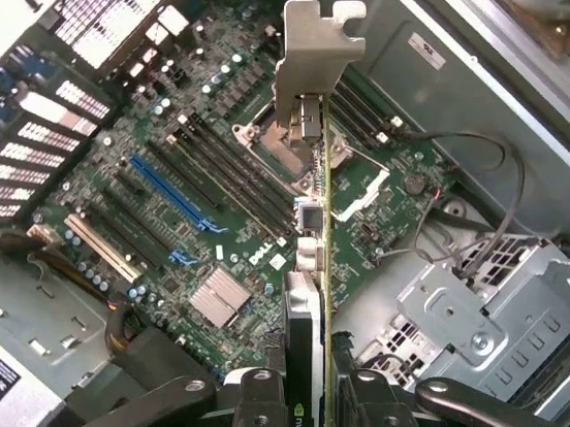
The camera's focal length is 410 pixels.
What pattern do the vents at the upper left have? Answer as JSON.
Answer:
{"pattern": "grid of small holes"}
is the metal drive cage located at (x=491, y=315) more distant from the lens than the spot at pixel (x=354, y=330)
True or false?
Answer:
False.
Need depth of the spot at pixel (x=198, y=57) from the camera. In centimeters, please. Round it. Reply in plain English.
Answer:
I'd say 39 centimetres.
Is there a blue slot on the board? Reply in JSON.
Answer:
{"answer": "yes"}
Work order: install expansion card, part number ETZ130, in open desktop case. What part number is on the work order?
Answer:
The part number is ETZ130.
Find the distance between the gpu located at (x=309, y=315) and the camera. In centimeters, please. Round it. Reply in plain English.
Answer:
13 centimetres, roughly.
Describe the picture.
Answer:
A gripper holds an expansion card edge-on above the inside of an open computer case.
